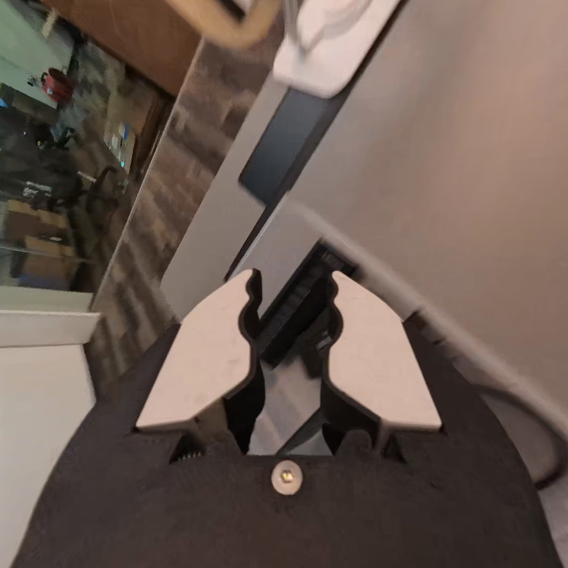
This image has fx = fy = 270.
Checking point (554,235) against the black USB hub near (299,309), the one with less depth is point (554,235).
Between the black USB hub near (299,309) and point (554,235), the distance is 225 millimeters.
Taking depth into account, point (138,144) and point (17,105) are 5093 millimeters apart.
